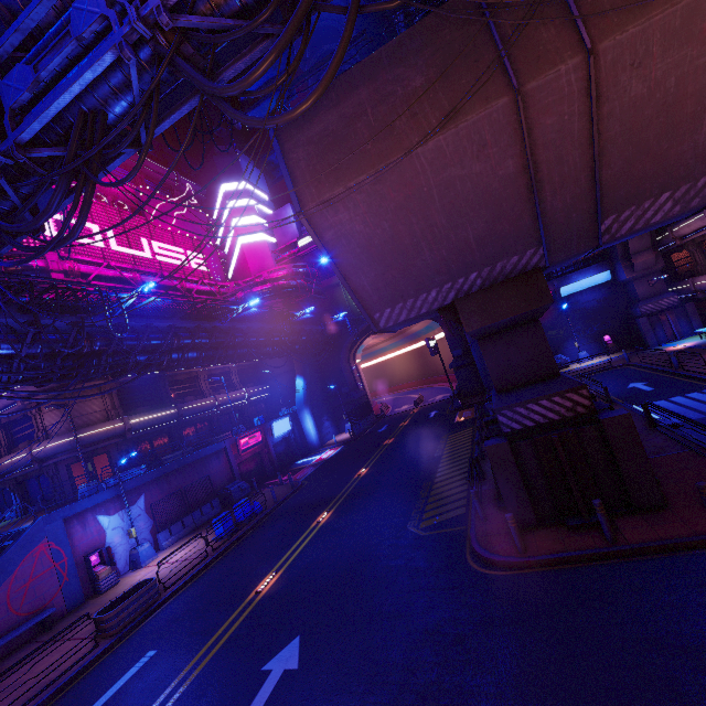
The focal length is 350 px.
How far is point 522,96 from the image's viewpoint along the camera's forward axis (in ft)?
25.6

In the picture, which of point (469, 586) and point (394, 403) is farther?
point (394, 403)

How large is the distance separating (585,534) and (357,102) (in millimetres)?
12955

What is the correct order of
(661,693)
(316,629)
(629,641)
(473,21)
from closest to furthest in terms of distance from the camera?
(661,693)
(629,641)
(473,21)
(316,629)

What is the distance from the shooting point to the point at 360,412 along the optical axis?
137 ft

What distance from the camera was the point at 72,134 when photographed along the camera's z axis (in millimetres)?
8625

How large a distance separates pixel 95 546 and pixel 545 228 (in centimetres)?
2511

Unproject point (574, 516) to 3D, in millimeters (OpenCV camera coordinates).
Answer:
(6491, 4807, 10359)

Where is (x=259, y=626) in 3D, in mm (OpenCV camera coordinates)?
(-2878, 8429, 10898)

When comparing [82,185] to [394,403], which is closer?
[82,185]

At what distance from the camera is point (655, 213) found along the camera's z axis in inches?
378

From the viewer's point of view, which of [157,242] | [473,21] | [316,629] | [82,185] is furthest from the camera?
[157,242]

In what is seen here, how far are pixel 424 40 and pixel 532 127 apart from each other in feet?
10.8

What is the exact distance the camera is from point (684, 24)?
22.9ft

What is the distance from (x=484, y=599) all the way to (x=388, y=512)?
7455mm

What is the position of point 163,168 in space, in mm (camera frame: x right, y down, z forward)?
(-22308, -21788, 41625)

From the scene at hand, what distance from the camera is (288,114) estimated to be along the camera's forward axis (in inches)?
270

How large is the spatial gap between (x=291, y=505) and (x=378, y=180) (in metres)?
19.5

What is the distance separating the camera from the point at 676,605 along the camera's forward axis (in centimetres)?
695

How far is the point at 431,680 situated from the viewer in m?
7.15

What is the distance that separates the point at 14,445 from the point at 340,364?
30.5 meters

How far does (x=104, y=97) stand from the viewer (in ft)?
27.4
